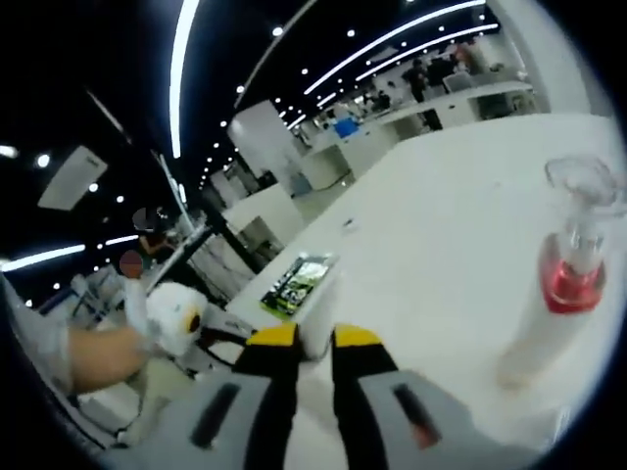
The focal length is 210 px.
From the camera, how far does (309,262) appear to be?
17.20 inches

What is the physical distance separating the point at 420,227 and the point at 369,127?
252.0 centimetres

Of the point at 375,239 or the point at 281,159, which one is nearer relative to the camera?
the point at 375,239

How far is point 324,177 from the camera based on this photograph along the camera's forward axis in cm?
360.5

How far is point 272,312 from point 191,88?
370.5 centimetres

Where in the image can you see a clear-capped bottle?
(563, 284)

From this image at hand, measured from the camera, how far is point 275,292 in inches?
16.07

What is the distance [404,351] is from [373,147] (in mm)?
2641

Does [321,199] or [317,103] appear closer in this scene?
[321,199]

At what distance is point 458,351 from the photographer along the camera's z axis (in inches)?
5.33

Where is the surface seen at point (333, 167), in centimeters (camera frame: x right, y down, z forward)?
(34.5, -118.3, 357.2)

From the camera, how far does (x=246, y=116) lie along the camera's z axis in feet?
12.184

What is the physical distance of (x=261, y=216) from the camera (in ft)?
6.534

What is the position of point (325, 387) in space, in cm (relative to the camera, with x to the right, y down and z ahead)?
(1.3, 17.2, 18.1)

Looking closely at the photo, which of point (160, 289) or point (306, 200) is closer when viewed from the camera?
point (160, 289)

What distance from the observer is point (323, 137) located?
310.2cm

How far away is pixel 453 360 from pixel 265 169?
437.5cm

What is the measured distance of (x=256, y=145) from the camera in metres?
3.898
